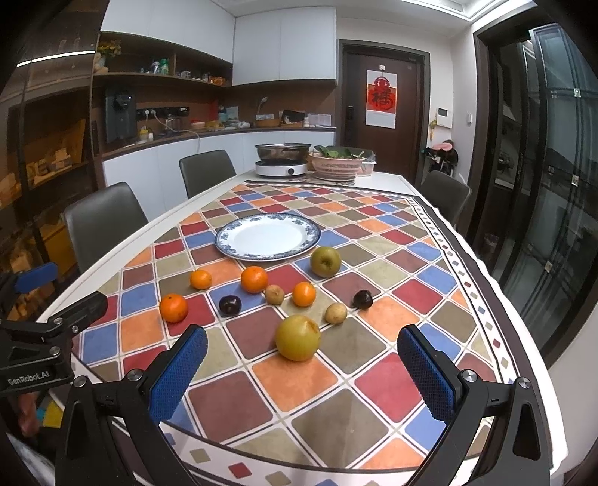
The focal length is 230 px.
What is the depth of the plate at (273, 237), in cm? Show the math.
Physical size ≈ 21.5 cm
Opposite edges: (215, 237), (319, 237)
Apparent size = 319 - 215 = 104 px
Depth = focal length * physical size / apparent size = 230 * 21.5 / 104 = 47.5 cm
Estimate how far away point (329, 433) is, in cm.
16.2
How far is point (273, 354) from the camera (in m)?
0.241
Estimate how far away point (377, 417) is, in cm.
17.3
